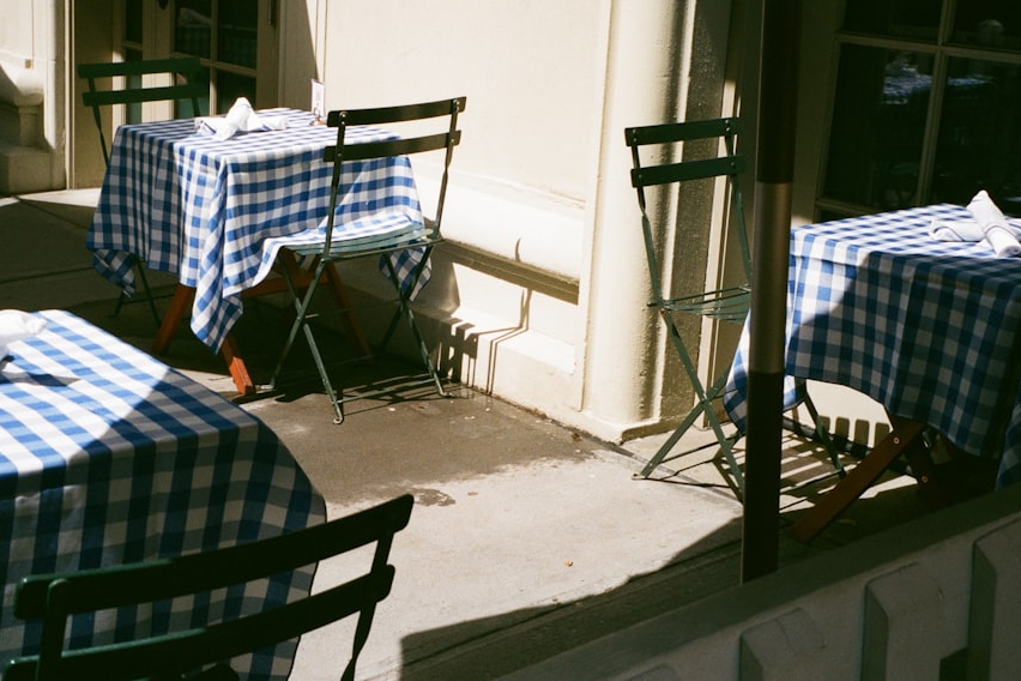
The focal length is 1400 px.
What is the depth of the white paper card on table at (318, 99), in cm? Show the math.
Edge pixels: (316, 79), (318, 125)
Actual span ≈ 19.4 cm
Span in pixels = √((318 − 316)² + (125 − 79)²) = 46 px
Distance from the camera = focal length × actual span ÷ span in pixels = 1400 × 19.4 ÷ 46 = 590.4 cm
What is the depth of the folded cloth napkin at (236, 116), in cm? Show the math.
Edge pixels: (199, 132), (284, 116)
Actual span ≈ 34.4 cm
Span in pixels = √((284 − 199)² + (132 − 116)²) = 86 px
Distance from the camera = focal length × actual span ÷ span in pixels = 1400 × 34.4 ÷ 86 = 560.0 cm
